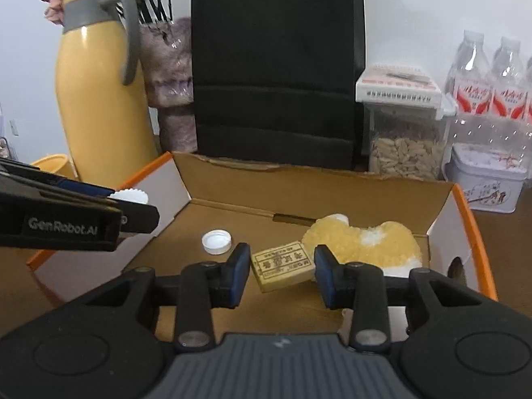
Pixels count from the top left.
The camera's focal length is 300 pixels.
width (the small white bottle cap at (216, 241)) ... 1.3 inches
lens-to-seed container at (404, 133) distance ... 13.8 inches
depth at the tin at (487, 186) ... 12.7 inches
